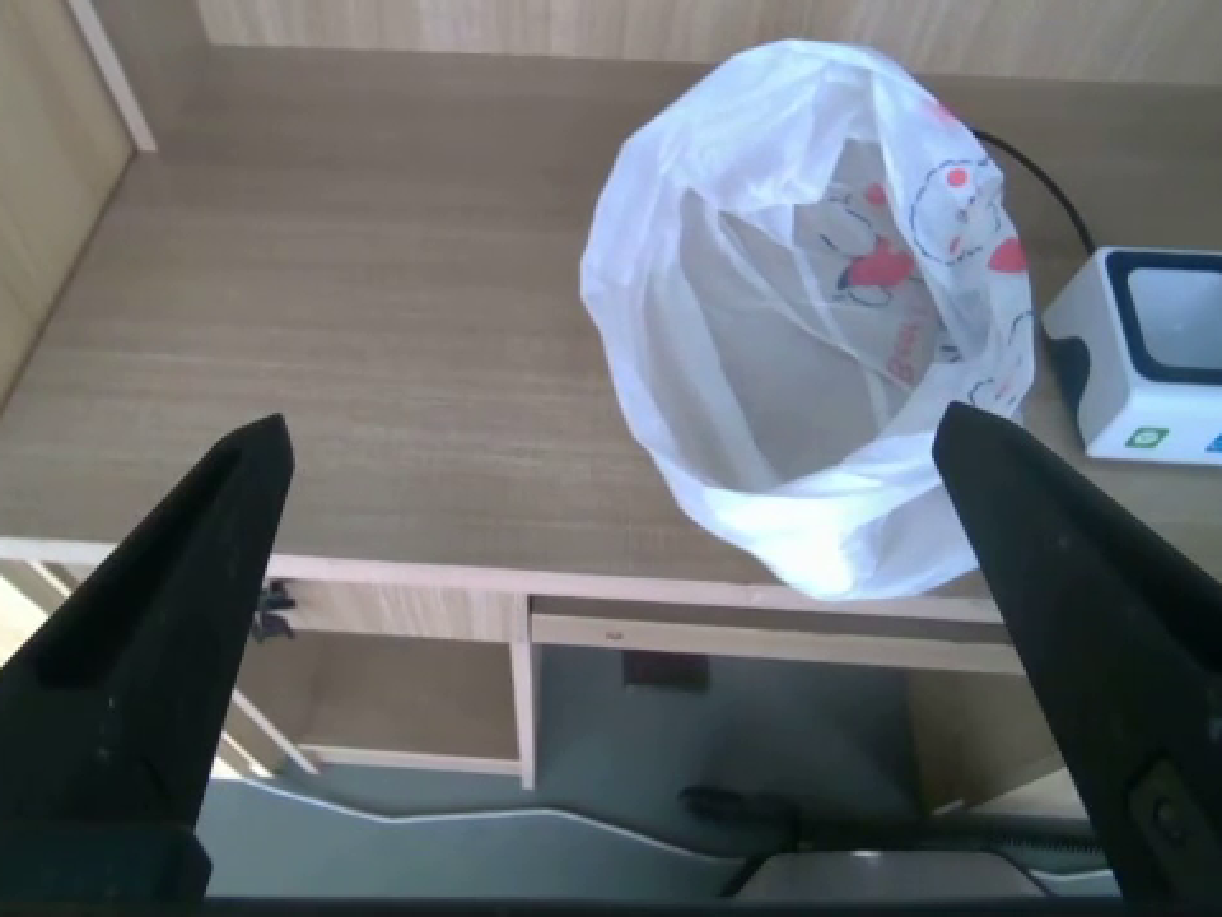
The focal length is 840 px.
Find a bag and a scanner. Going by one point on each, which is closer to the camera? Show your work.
Bag: at (813, 304), depth ~ 54.0 cm
Scanner: at (1177, 355), depth ~ 45.5 cm
Comparison: 45.5 < 54.0
Closer to the camera: scanner
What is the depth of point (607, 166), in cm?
61.7
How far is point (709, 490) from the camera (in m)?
0.387
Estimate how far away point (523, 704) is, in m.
0.754
